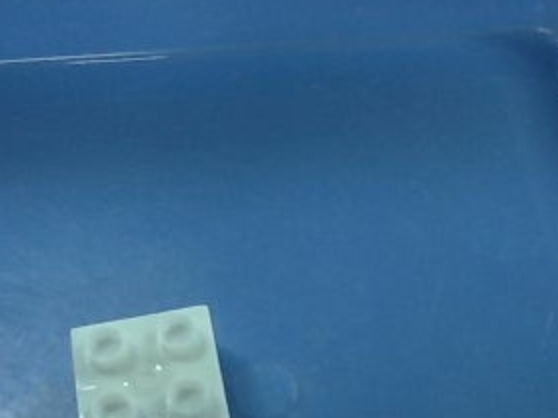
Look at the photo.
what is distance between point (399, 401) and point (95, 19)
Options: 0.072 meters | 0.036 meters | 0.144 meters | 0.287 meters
0.144 meters

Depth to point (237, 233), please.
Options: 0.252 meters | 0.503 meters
0.252 meters

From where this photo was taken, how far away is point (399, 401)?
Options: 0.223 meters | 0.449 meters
0.223 meters

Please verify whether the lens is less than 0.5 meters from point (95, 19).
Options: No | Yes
Yes

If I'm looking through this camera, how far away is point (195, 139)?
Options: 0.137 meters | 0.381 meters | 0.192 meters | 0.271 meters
0.271 meters

